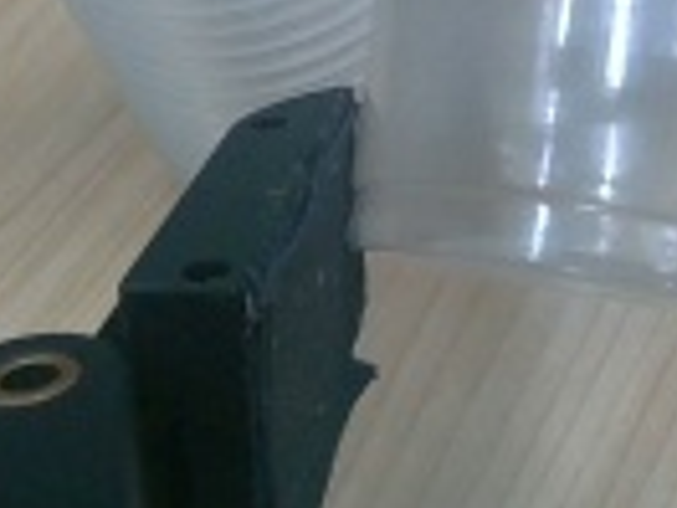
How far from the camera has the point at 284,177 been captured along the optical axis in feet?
0.297

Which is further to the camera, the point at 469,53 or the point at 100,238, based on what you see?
the point at 100,238

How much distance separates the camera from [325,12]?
0.579 ft

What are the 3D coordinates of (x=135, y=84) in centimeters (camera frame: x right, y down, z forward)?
(-3.4, -2.9, 19.7)

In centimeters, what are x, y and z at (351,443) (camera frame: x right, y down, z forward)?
(0.3, 3.5, 21.3)

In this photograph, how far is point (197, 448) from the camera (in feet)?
0.261

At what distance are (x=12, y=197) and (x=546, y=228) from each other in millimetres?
191

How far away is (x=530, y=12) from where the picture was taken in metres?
0.088

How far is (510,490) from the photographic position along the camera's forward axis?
0.663 ft

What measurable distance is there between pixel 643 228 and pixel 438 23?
0.024m

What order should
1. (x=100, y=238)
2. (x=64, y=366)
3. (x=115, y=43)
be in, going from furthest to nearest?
(x=100, y=238) > (x=115, y=43) > (x=64, y=366)

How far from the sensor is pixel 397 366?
21.9 centimetres

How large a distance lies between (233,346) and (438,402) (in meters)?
0.141

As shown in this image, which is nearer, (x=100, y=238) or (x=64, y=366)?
(x=64, y=366)

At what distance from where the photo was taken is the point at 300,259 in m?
0.085

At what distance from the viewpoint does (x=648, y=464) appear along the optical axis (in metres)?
0.198

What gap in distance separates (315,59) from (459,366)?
68 mm

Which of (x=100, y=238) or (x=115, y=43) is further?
(x=100, y=238)

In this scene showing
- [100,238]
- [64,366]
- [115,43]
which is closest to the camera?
[64,366]

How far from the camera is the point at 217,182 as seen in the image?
0.091m

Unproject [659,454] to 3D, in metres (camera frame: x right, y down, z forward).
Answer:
(0.058, 0.036, 0.199)

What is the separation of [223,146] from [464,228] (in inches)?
0.86
